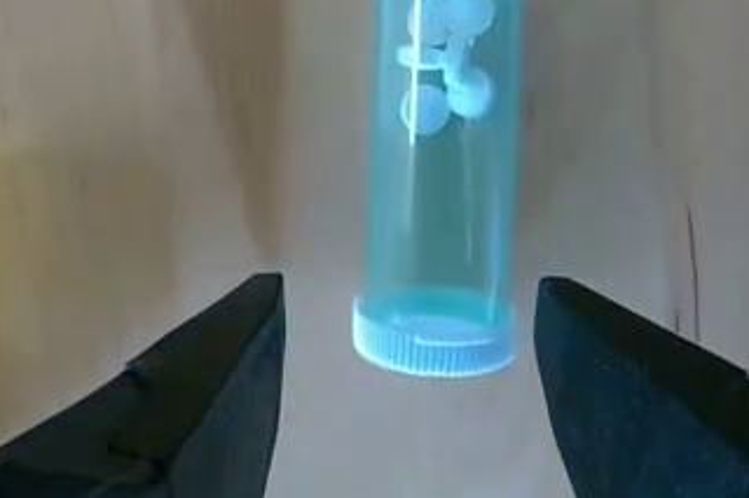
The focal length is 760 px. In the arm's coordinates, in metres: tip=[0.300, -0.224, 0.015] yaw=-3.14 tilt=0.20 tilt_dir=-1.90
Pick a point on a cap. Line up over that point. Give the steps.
Cap: pixel (436, 340)
Spot straight below the gripper: (426, 313)
Error right in the image ~ 0.001 m
Error up in the image ~ -0.004 m
Image right, in the arm's axes = (cos(yaw), sin(yaw)) = (cos(-3.14), sin(-3.14)) = (-1.000, -0.002)
Image up, in the arm's axes = (-sin(yaw), cos(yaw)) = (0.002, -1.000)
Move = error right * image right + error up * image up = 0.001 * (-1.000, -0.002) + (-0.004) * (0.002, -1.000) = (-0.001, 0.004) m
Target = tip + move = (0.300, -0.224) + (-0.001, 0.004) = (0.299, -0.220) m
Length of the move = sqrt((-0.001)**2 + 0.004**2) = 0.004 m
Lined up before the move (within 0.02 m)? 0.004 < 0.02, so yes
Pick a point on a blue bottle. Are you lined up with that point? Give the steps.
Blue bottle: pixel (443, 192)
Spot straight below the gripper: (426, 313)
Error right in the image ~ 0.003 m
Error up in the image ~ 0.017 m
Image right, in the arm's axes = (cos(yaw), sin(yaw)) = (cos(-3.14), sin(-3.14)) = (-1.000, -0.002)
Image up, in the arm's axes = (-sin(yaw), cos(yaw)) = (0.002, -1.000)
Move = error right * image right + error up * image up = 0.003 * (-1.000, -0.002) + 0.017 * (0.002, -1.000) = (-0.003, -0.017) m
Target = tip + move = (0.300, -0.224) + (-0.003, -0.017) = (0.297, -0.241) m
Length of the move = sqrt((-0.003)**2 + (-0.017)**2) = 0.017 m
Lined up (within 0.02 m)? 0.017 < 0.02, so yes
